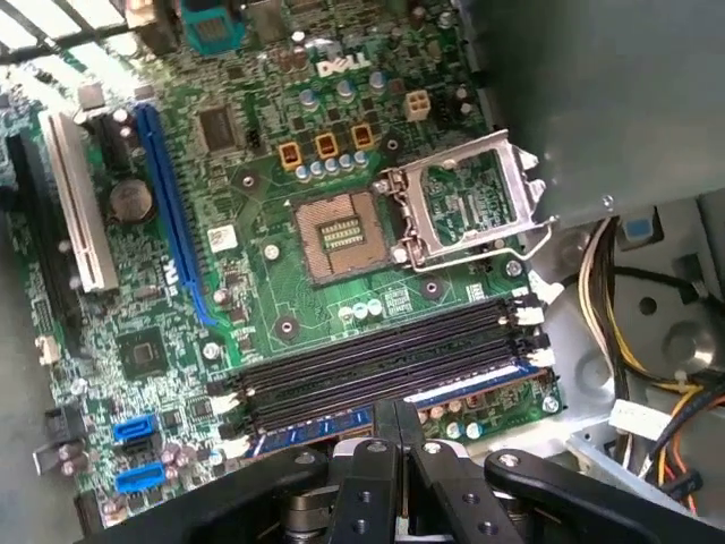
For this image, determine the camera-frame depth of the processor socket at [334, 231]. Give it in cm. approximately 22.3 cm
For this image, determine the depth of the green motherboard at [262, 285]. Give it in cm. approximately 22.2 cm
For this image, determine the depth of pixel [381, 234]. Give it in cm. approximately 22.2 cm
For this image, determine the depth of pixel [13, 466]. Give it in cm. approximately 18.8 cm
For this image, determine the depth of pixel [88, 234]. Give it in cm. approximately 20.5 cm
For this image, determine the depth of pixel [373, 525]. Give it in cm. approximately 7.8 cm
